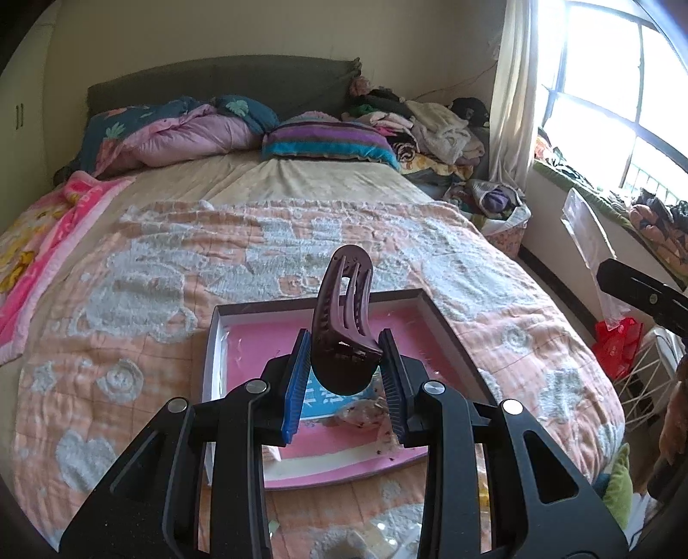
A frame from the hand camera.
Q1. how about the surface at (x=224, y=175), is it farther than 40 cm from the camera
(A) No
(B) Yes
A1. (B)

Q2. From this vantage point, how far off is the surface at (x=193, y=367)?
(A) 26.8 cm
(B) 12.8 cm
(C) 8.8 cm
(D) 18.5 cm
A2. (A)

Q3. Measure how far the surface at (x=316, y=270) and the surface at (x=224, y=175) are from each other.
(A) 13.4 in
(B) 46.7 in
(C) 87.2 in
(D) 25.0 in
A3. (D)

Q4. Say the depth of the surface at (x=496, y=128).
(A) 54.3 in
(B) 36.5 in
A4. (A)

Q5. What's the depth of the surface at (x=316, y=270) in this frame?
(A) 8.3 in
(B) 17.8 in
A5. (B)

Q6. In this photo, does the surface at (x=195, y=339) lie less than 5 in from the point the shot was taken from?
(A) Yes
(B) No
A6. (B)

